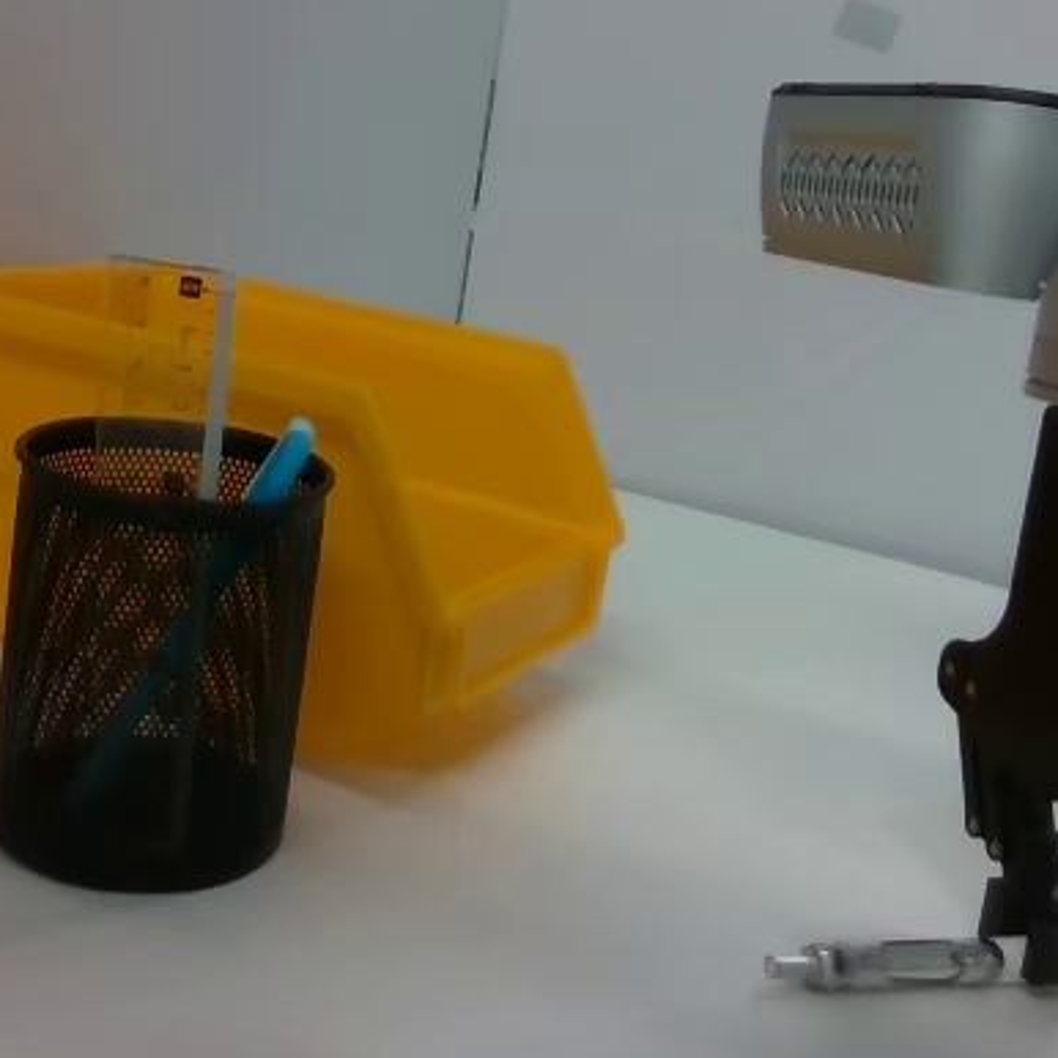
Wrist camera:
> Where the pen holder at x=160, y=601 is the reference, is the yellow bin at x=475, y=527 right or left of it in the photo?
Right.
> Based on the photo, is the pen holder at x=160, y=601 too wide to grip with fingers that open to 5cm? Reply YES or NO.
YES.
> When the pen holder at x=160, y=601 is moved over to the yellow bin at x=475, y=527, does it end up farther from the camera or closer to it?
Farther.
